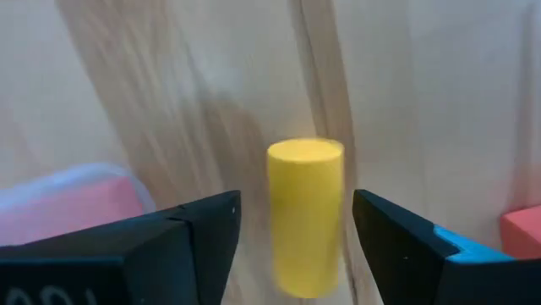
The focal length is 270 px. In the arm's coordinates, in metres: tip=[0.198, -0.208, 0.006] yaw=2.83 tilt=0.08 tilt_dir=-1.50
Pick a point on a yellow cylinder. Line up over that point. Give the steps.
Yellow cylinder: at (305, 216)
Going straight down, the gripper lands at: (298, 202)
Gap right in the picture ≈ 0.002 m
Gap up in the picture ≈ 0.001 m
Picture right, in the arm's axes = (cos(yaw), sin(yaw)) = (cos(2.83), sin(2.83)) = (-0.952, 0.307)
Picture up, in the arm's axes = (-sin(yaw), cos(yaw)) = (-0.307, -0.952)
Move = gap right × picture right + gap up × picture up = 0.002 × (-0.952, 0.307) + 0.001 × (-0.307, -0.952) = (-0.002, 0.000) m
New position = tip + move = (0.198, -0.208) + (-0.002, 0.000) = (0.196, -0.208) m
Length of the move = √((-0.002)² + 0.000²) = 0.002 m
Lined up already (within 0.02 m)? 0.002 < 0.02, so yes
